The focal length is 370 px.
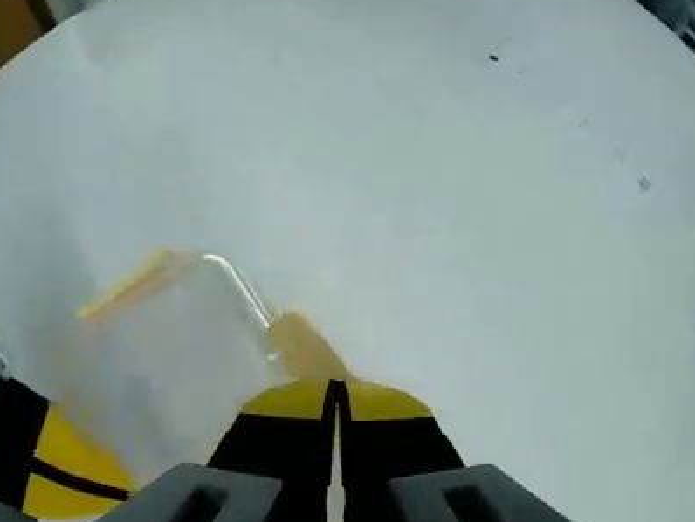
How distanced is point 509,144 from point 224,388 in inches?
11.33

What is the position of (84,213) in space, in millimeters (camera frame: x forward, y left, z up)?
(247, 215, 33)

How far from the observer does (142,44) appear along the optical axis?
32.6 centimetres

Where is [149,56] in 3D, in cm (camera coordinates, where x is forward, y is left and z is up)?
(31.7, 21.7, 21.9)

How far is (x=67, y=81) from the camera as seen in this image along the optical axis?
30.7 cm

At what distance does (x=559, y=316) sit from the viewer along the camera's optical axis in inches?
9.19

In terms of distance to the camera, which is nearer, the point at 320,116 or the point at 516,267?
the point at 516,267

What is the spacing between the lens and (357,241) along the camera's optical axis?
24.8cm

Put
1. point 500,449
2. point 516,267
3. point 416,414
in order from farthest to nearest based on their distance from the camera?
point 516,267, point 500,449, point 416,414

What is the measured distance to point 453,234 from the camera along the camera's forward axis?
0.253 metres

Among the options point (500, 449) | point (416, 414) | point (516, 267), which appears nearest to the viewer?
point (416, 414)

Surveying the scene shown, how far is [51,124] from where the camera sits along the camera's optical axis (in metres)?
0.281

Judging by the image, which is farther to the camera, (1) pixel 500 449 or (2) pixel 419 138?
(2) pixel 419 138

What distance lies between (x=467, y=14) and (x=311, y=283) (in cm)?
37.4

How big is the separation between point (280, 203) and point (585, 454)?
0.953ft

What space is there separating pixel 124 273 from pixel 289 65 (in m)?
0.235

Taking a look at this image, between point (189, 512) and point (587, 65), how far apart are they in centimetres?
52.3

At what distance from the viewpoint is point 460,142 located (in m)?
0.283

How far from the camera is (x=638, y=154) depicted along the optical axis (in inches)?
11.61

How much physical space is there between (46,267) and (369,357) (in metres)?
0.261

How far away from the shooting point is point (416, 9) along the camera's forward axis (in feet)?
1.168

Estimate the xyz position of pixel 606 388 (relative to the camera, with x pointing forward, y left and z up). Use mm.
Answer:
(214, -192, -101)

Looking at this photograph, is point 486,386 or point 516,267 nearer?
point 486,386
